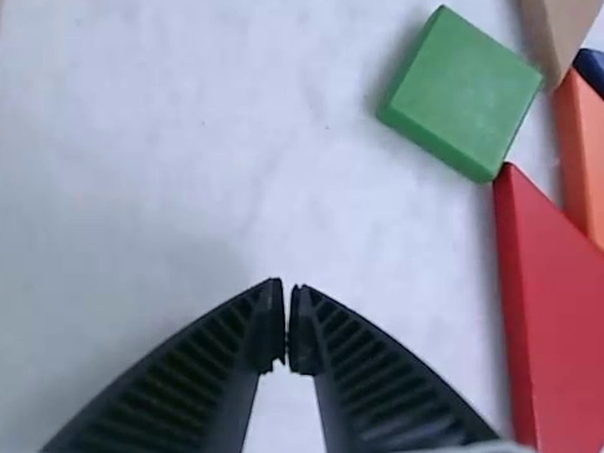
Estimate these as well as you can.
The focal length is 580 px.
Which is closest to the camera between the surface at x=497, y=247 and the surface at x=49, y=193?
The surface at x=49, y=193
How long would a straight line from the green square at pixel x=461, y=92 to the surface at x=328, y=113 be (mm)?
34 millimeters
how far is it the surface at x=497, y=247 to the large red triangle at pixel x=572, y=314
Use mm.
26 millimeters
